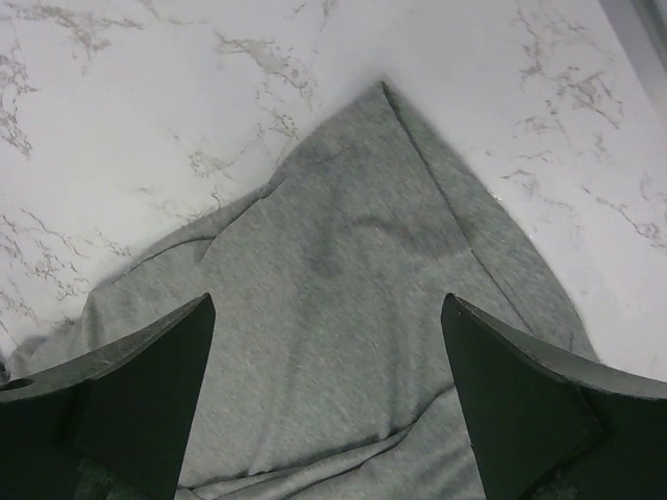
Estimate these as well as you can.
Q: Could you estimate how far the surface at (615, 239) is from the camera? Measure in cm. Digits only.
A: 23.2
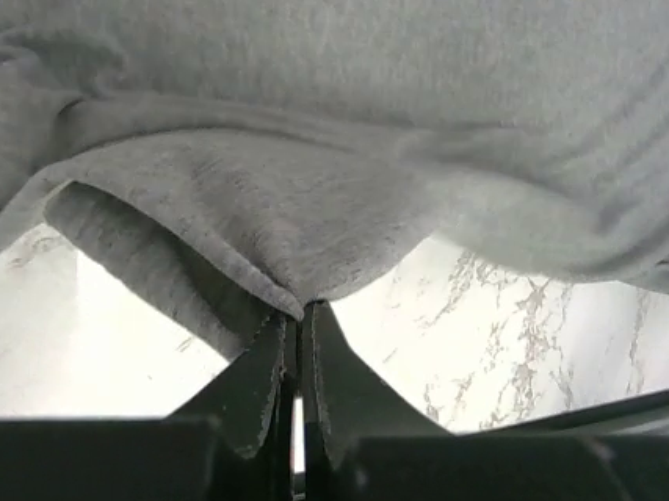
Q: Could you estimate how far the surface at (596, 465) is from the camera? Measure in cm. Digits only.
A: 3.3
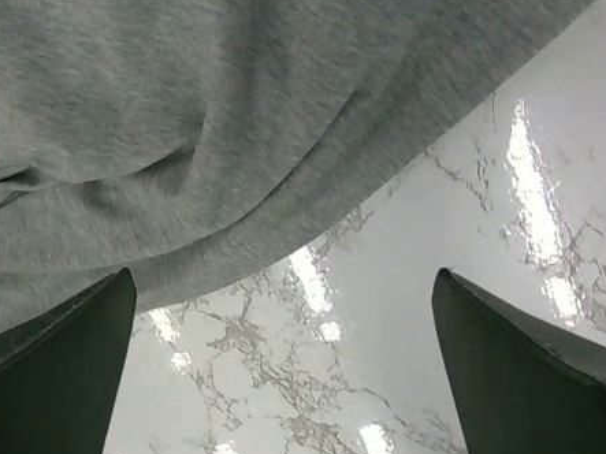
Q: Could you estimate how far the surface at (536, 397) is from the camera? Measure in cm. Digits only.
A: 9.0
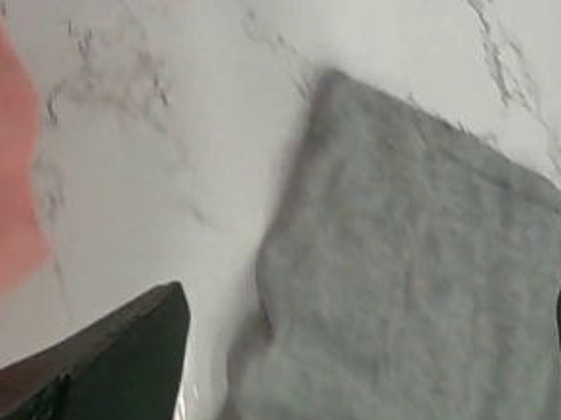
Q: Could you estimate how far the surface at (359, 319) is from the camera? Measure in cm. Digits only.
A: 29.9
